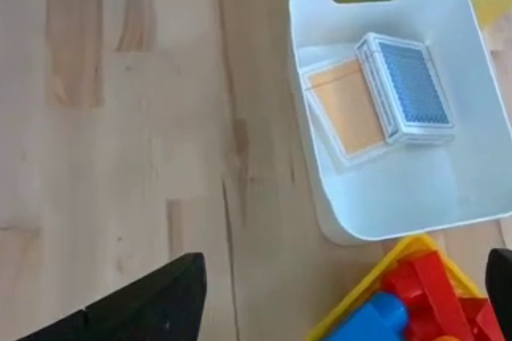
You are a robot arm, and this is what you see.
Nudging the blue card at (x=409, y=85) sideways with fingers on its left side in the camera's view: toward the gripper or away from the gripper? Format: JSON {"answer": "away from the gripper"}
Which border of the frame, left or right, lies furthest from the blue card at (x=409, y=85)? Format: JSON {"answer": "left"}
